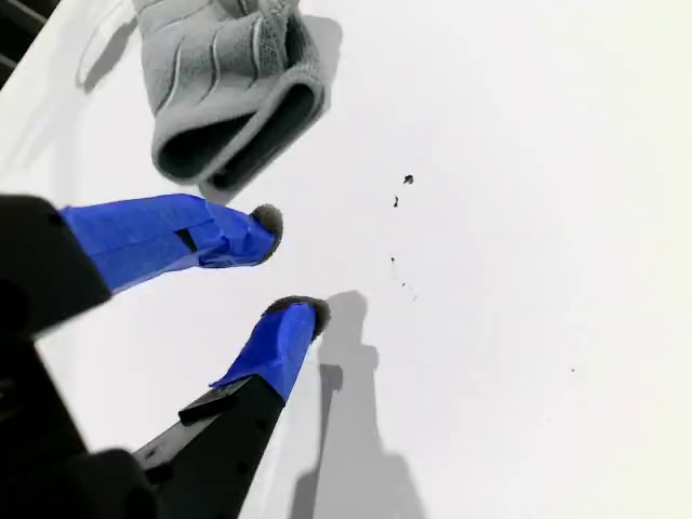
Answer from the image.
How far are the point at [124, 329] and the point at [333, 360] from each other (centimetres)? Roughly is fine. 13 cm
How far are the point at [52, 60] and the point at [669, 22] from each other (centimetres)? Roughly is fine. 55 cm
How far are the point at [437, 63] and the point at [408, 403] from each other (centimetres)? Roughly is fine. 12 cm
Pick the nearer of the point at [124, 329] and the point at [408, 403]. The point at [408, 403]
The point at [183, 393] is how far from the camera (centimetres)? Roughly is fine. 20 cm
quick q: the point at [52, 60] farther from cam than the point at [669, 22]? Yes
